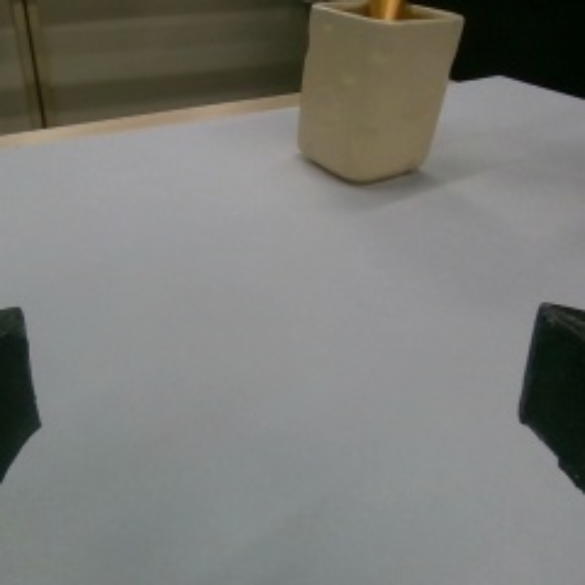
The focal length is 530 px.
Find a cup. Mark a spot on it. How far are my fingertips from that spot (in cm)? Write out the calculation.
Where the fingertips would meet: at (270, 328), depth ≈ 11.4 cm
Cup: at (376, 67), depth ≈ 33.0 cm
Ahead = object depth - fingertip depth = 33.0 - 11.4 = 21.6 cm
Right of the fingertips ≈ 8.5 cm
Down from the fingertips ≈ -14.9 cm
Distance = √(ahead² + right² + down²) = √(21.6² + 8.5² + (-14.9)²) = 27.6 cm
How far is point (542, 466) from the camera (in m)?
0.193
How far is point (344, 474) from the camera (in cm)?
18.8
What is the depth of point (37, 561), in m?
0.159
